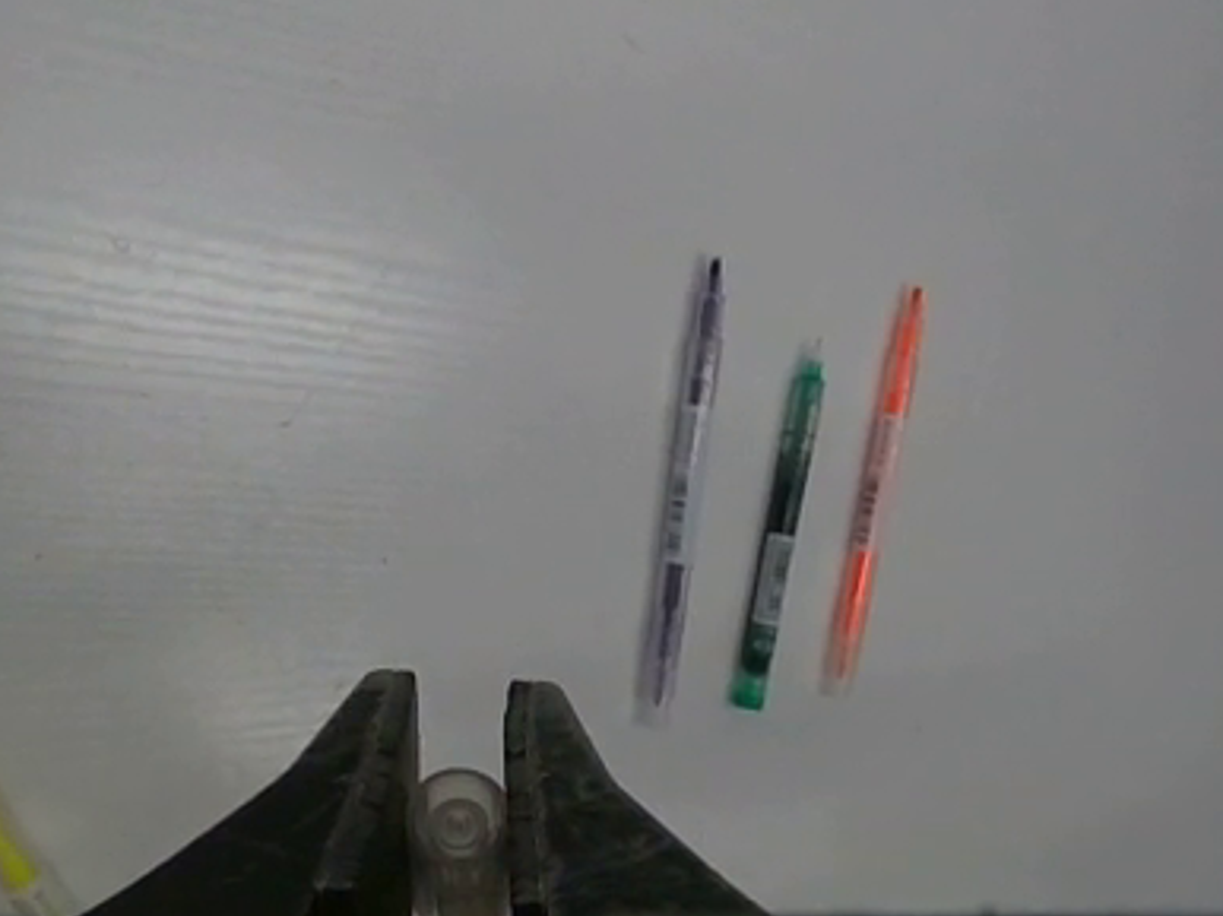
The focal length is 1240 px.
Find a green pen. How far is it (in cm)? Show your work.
Location: (803, 400)
Edges: (745, 708), (815, 344)
Size in the image = sqrt((815 - 745)^2 + (708 - 344)^2) = 371 px
True size ≈ 12.1 cm
Distance from the camera = focal length * true size / size in the image = 1240 * 12.1 / 371 = 40.4 cm
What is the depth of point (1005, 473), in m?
0.473
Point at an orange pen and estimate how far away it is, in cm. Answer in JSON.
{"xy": [901, 356], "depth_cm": 42.7}
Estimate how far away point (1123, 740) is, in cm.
55.4
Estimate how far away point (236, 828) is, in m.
0.096
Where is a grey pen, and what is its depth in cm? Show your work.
Location: (704, 324)
Edges: (652, 718), (714, 262)
Size in the image = sqrt((714 - 652)^2 + (718 - 262)^2) = 460 px
True size ≈ 14.1 cm
Distance from the camera = focal length * true size / size in the image = 1240 * 14.1 / 460 = 38.0 cm
